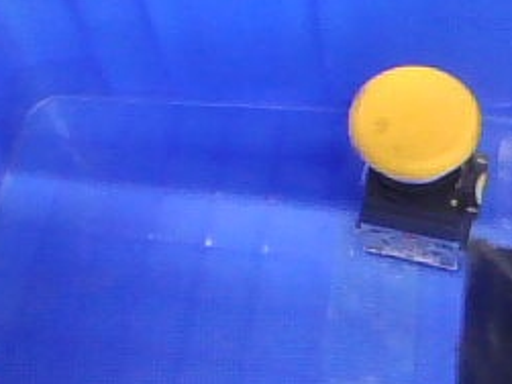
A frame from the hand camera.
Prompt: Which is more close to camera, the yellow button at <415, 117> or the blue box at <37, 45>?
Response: The yellow button.

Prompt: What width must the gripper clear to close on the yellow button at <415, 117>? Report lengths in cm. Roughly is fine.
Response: 4cm.

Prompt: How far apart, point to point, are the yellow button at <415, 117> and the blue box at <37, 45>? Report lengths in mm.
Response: 162mm.

